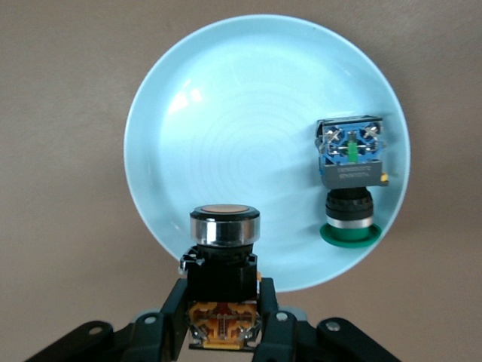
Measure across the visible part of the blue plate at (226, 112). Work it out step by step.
Physical size ≈ 18.1 cm
Opposite edges: (132, 105), (405, 191)
Size in pixels = √((405 - 132)² + (191 - 105)²) = 286 px
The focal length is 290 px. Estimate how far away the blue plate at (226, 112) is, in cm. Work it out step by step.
Depth = focal length × physical size / size in pixels = 290 × 18.1 / 286 = 18.4 cm
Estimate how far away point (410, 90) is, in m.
0.18
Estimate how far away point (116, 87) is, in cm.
20.8
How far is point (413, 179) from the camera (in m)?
0.20
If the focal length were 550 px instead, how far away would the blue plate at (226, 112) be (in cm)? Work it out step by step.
Depth = focal length × physical size / size in pixels = 550 × 18.1 / 286 = 34.8 cm
